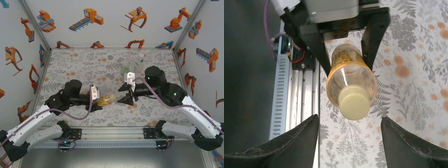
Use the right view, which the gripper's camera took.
To pick up the pale cap at (353, 103), how wide is it across?
About 2.9 cm

What's the depth of the pale cap at (353, 103) in this frame?
About 16.3 cm

